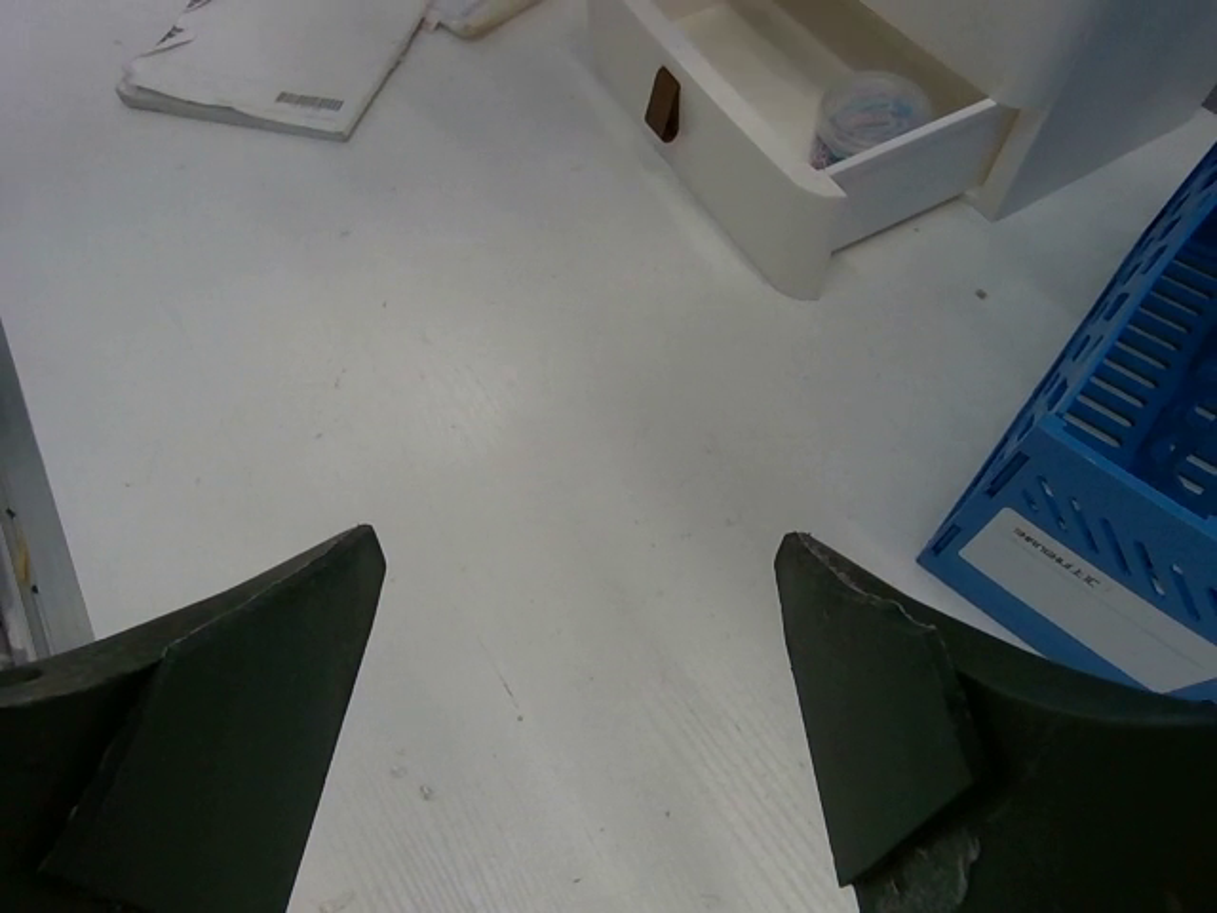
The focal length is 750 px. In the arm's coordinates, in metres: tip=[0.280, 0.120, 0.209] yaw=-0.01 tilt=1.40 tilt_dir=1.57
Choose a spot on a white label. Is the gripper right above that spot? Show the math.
White label: pixel (1063, 562)
Spot straight below the gripper: (611, 729)
Offset right in the picture ≈ 0.168 m
Offset up in the picture ≈ 0.045 m
Picture right, in the arm's axes = (cos(yaw), sin(yaw)) = (cos(-0.01), sin(-0.01)) = (1.000, -0.010)
Picture up, in the arm's axes = (-sin(yaw), cos(yaw)) = (0.010, 1.000)
Move = offset right * picture right + offset up * picture up = 0.168 * (1.000, -0.010) + 0.045 * (0.010, 1.000) = (0.168, 0.043) m
Target = tip + move = (0.280, 0.120) + (0.168, 0.043) = (0.448, 0.163) m
Length of the move = sqrt(0.168^2 + 0.043^2) = 0.173 m
Lined up (within 0.02 m)? 0.173 >= 0.02, so no
